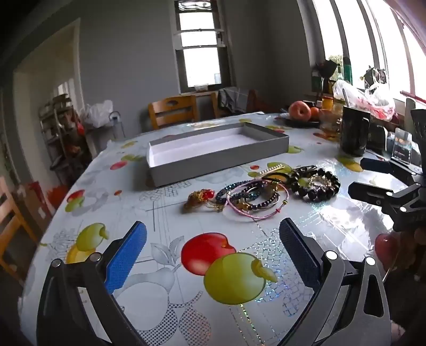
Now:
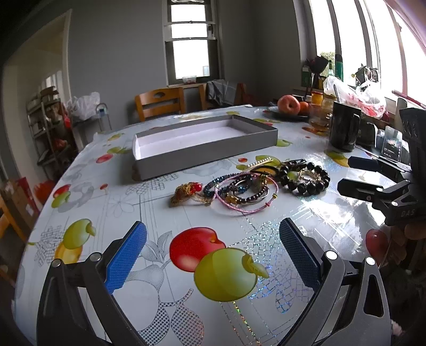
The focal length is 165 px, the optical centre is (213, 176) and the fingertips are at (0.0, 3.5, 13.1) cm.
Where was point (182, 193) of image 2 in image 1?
[194, 200]
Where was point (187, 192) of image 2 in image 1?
[199, 199]
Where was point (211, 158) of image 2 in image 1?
[223, 165]
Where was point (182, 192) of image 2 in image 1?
[195, 199]
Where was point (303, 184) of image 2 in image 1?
[314, 190]
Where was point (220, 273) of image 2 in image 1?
[229, 277]
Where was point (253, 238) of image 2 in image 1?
[263, 243]
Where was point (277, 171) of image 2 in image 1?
[288, 178]
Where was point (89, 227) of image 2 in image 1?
[103, 231]
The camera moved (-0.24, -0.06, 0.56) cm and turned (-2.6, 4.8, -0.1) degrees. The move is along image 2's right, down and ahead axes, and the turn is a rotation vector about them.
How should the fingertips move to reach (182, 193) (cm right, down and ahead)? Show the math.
Same point in image 1: (194, 200)
Lens distortion: small
Corrected for the turn = (194, 200) rotated by (2.6, -4.8, 0.1) degrees = (180, 193)
Shift in x = 180 - 182 = -2 px, too small to triangulate
Depth by eye: about 19.8 cm
Right of the camera: about -3.8 cm
Down from the camera: about 2.2 cm
From the fingertips = (right, down, depth) - fingertips = (-3.8, 2.2, 19.8) - (0.0, 3.5, 13.1) = (-3.8, -1.3, 6.7) cm
Is that point where the fingertips would close? no
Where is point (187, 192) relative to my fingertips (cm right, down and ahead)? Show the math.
Same point in image 1: (199, 199)
Lens distortion: small
Corrected for the turn = (199, 199) rotated by (2.6, -4.8, 0.1) degrees = (185, 192)
Shift in x = 185 - 187 = -2 px, too small to triangulate
Depth by eye: about 19.2 cm
Right of the camera = (x - centre x) * depth / focal length = (187 - 213) * 19.2 / 165 = -3.0 cm
Down from the camera = (y - centre y) * depth / focal length = (192 - 176) * 19.2 / 165 = 1.9 cm
From the fingertips = (right, down, depth) - fingertips = (-3.0, 1.9, 19.2) - (0.0, 3.5, 13.1) = (-3.0, -1.6, 6.1) cm
Is that point where the fingertips would close? no
